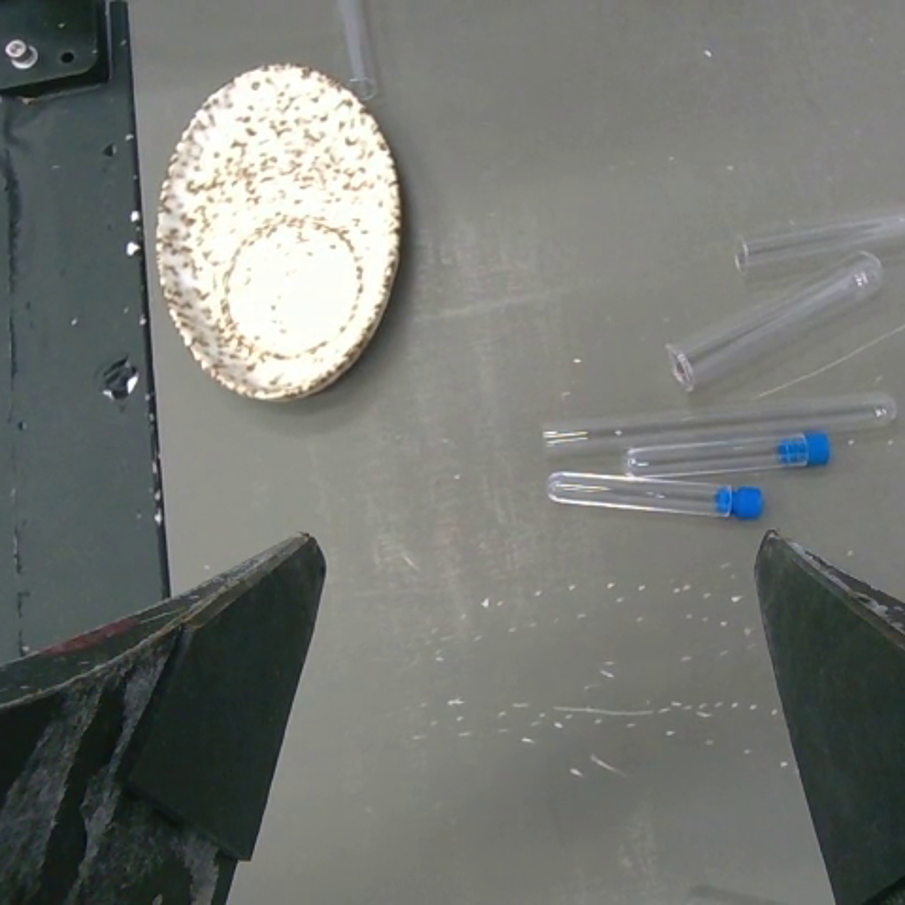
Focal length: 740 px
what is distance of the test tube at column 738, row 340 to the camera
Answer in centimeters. 32.4 cm.
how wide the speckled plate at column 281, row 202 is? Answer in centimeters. 11.5 cm.
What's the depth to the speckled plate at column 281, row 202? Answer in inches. 13.6 in.
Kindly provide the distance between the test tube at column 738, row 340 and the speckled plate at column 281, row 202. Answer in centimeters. 22.1 cm.
